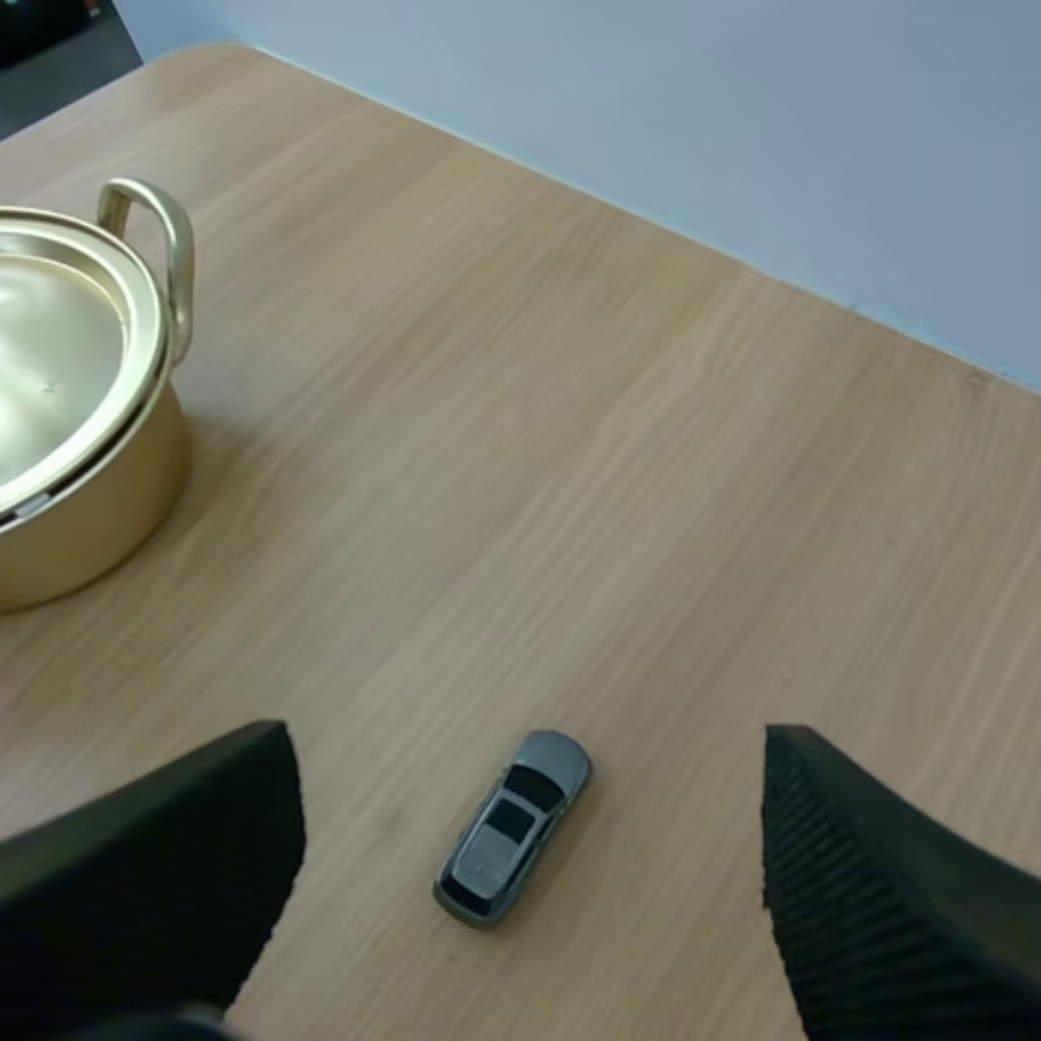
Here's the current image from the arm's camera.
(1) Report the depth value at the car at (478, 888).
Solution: 26.2 centimetres
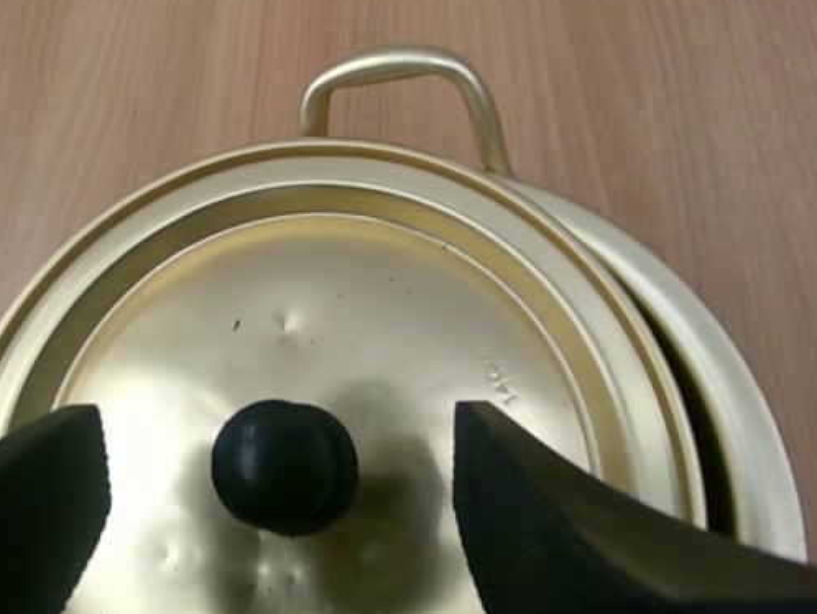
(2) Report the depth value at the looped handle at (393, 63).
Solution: 16.7 centimetres
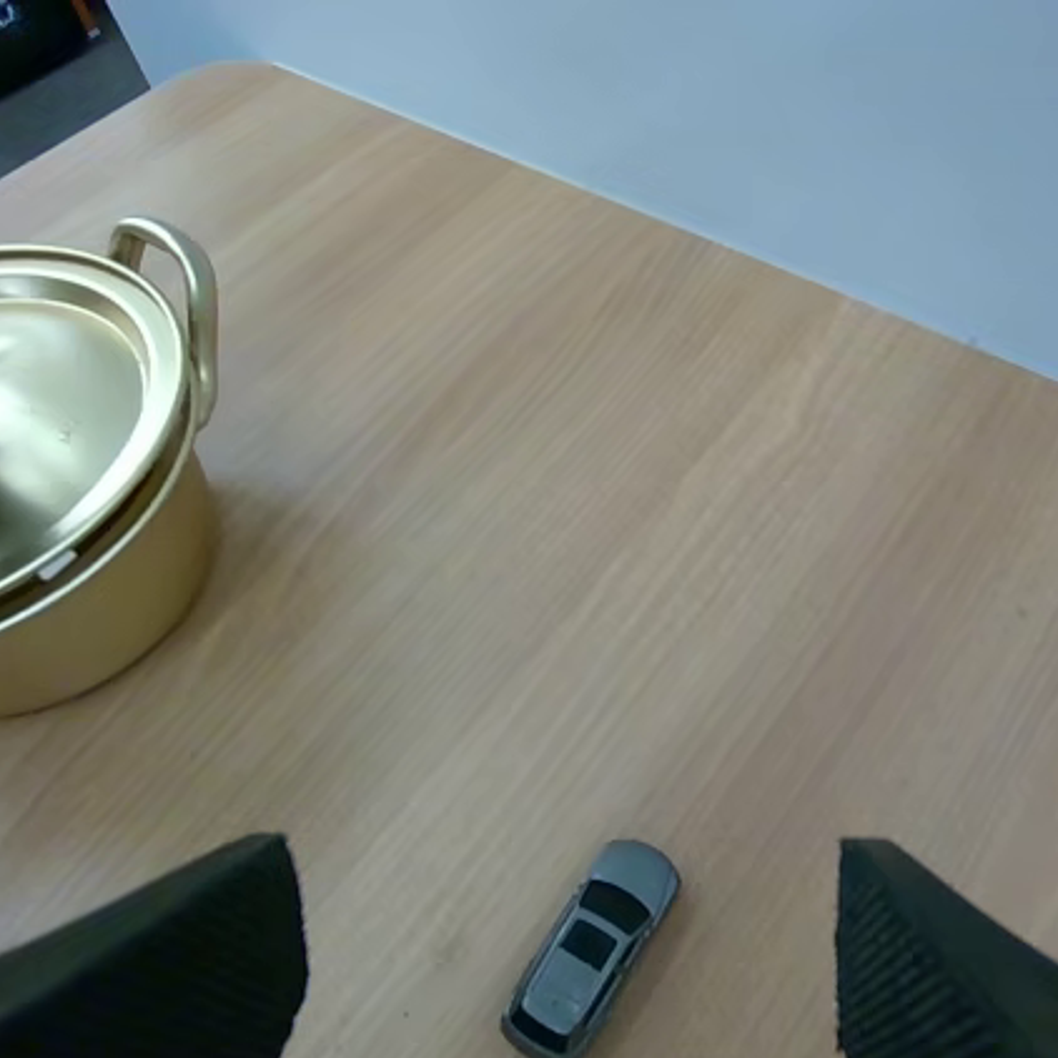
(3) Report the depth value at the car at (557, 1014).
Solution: 26.4 centimetres
